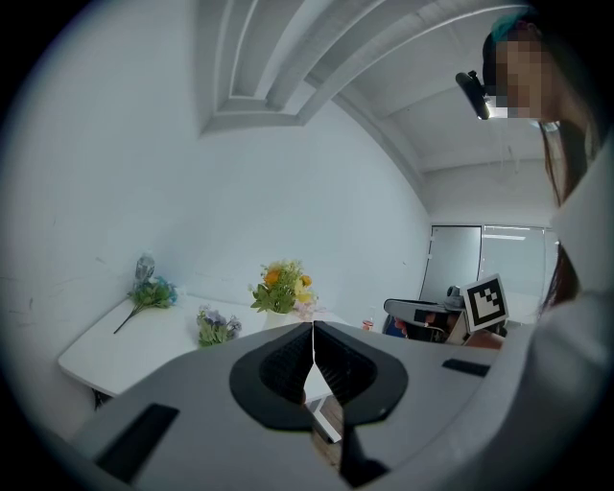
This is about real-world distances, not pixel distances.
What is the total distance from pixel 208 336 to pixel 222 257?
0.444 metres

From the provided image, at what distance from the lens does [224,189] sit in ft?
2.192

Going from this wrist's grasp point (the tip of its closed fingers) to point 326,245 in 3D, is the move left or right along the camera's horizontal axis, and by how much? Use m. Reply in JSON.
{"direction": "right", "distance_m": 0.114}

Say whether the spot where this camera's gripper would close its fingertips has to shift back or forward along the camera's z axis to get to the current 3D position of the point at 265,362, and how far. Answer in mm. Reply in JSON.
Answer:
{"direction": "back", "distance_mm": 54}

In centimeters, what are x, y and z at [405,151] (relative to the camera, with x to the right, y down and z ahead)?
(160.5, -163.2, 190.6)

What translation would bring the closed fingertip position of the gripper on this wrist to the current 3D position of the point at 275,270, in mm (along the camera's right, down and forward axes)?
(-94, 6, 252)

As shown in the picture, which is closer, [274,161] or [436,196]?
[274,161]

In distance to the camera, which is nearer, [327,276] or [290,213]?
[290,213]

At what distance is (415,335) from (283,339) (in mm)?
246

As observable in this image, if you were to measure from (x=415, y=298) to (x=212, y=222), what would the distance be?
295.1 cm

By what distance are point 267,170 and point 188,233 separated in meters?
0.553

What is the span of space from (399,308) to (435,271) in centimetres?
285.2

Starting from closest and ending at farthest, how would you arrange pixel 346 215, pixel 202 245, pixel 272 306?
pixel 272 306, pixel 202 245, pixel 346 215

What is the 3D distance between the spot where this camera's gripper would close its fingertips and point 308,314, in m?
0.780

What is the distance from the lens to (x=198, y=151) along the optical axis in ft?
1.867

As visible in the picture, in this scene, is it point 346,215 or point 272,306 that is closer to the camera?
point 272,306

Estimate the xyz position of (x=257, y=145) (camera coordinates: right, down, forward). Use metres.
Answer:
(-0.309, -0.610, 0.728)

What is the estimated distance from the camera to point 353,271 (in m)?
1.203

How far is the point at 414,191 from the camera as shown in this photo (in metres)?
1.908

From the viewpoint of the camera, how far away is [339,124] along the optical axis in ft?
3.362

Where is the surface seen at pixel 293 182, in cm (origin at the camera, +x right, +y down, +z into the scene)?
(-10.5, -41.2, 86.5)

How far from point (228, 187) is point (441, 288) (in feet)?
10.413

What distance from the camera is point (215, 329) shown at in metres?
0.355

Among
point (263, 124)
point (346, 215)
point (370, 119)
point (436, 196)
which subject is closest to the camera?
point (263, 124)

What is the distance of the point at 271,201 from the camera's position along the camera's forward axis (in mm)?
809

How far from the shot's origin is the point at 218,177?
645 millimetres

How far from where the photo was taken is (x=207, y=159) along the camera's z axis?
0.603m
